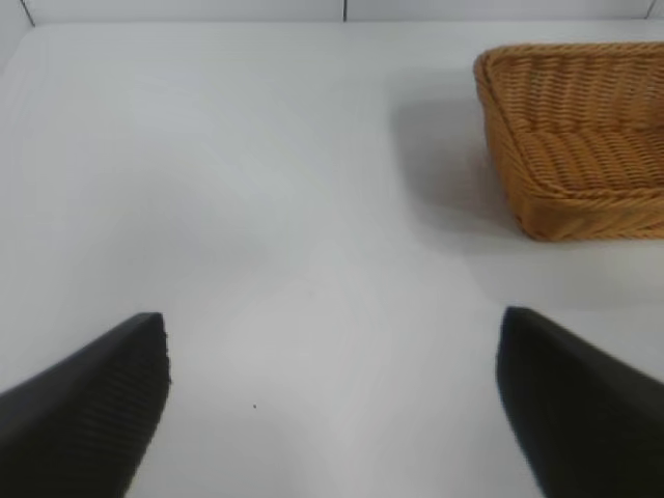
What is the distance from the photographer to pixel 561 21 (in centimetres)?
68.5

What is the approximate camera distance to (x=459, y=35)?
65.8 cm

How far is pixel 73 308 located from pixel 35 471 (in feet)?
1.188

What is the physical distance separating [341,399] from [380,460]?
0.045 m

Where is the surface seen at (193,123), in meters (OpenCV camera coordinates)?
(-0.147, -0.113, 0.545)

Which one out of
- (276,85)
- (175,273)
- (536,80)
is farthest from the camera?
(276,85)

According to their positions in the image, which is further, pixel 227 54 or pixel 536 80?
pixel 227 54

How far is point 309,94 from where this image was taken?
1.905ft

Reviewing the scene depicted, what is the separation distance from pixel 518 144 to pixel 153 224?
30.2 cm

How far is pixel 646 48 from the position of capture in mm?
497

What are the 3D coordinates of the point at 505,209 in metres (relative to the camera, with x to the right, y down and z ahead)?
(0.148, -0.023, 0.477)

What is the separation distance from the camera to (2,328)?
38.6 cm

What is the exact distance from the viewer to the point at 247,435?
13.41 inches

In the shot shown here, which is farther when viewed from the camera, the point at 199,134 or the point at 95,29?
the point at 95,29

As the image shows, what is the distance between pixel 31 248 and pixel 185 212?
0.122 m

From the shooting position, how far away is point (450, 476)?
328 millimetres

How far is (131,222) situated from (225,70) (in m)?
0.234

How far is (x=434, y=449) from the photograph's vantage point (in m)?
0.338

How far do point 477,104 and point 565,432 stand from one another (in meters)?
0.523

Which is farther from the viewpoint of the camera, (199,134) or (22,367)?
(199,134)

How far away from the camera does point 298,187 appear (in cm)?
49.2

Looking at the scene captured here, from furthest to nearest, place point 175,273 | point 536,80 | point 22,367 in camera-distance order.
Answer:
point 536,80 > point 175,273 > point 22,367

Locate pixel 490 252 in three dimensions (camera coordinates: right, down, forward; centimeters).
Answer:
(12.5, 1.4, 44.4)
